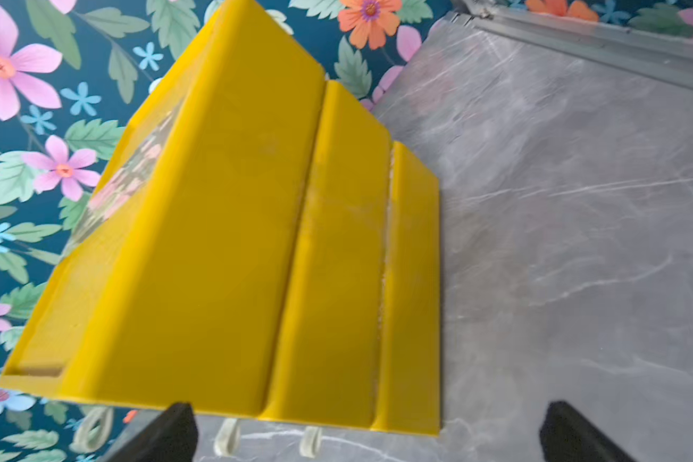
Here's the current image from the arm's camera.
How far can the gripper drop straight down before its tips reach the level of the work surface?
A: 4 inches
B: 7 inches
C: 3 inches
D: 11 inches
B
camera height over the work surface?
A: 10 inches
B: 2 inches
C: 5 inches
A
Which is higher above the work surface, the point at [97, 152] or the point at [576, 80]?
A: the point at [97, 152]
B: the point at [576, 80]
A
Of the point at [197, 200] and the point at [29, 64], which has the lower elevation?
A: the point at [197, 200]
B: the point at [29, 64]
A
